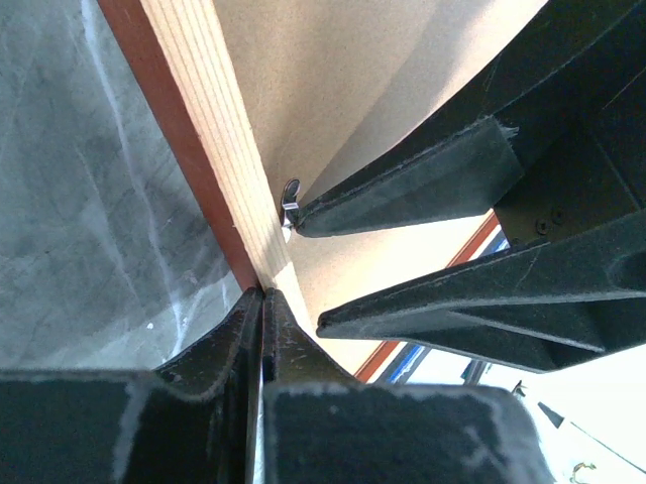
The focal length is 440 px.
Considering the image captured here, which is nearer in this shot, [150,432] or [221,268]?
[150,432]

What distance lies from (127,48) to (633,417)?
2667 millimetres

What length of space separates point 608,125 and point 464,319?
0.066m

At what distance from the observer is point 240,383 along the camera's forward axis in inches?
2.78

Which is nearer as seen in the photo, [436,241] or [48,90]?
[48,90]

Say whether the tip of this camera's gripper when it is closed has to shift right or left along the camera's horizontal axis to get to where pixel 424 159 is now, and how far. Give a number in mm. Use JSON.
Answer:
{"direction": "right", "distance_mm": 50}

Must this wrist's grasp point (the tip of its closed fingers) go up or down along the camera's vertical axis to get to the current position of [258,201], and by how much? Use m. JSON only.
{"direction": "up", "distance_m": 0.029}

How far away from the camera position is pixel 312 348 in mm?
92

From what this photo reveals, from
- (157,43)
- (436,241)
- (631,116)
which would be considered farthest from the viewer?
(436,241)

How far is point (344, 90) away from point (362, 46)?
14 mm

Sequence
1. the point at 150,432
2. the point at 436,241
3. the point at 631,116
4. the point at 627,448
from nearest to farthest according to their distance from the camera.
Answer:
the point at 150,432 → the point at 631,116 → the point at 436,241 → the point at 627,448

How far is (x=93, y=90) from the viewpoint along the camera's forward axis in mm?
89

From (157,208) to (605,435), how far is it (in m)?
2.704

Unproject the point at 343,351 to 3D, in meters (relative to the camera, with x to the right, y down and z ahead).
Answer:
(0.012, 0.066, 0.263)

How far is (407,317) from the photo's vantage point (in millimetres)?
123

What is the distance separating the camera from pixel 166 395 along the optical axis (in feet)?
0.118

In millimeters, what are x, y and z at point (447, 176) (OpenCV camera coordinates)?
(39, -21, 142)

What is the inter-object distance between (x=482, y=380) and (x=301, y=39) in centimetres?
112.8

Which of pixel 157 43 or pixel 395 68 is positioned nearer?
pixel 157 43

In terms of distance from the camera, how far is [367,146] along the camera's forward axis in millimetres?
170

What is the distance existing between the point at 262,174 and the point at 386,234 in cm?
12.4

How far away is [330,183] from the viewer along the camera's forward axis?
16.3 cm

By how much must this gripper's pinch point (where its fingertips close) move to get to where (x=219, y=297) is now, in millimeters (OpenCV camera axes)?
(-18, 2, 10)

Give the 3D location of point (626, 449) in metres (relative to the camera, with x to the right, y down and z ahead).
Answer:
(1.433, 0.986, 2.186)

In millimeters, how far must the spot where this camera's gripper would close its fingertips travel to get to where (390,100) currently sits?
86

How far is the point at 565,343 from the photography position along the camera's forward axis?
0.426ft

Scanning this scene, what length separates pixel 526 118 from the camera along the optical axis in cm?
12.6
